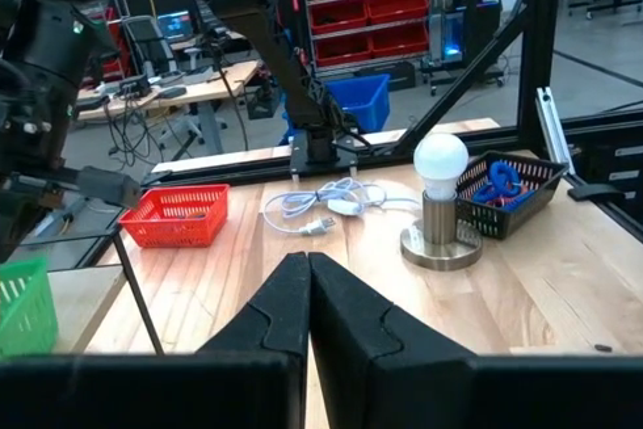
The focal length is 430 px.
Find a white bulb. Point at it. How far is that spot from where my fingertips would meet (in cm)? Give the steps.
Where the fingertips would meet: pixel (309, 275), depth: about 11.0 cm
White bulb: pixel (442, 151), depth: about 47.4 cm
Ahead = object depth - fingertip depth = 47.4 - 11.0 = 36.4 cm
Right of the fingertips: about 18.3 cm
Down from the fingertips: about -7.4 cm
Distance = sqrt(ahead^2 + right^2 + down^2) = sqrt(36.4^2 + 18.3^2 + (-7.4)^2) = 41.4 cm
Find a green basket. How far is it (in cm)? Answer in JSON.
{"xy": [22, 335], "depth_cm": 27.8}
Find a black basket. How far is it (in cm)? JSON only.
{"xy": [497, 222], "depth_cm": 52.3}
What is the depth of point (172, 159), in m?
3.360
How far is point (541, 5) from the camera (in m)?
0.635
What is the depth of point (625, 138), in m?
0.714
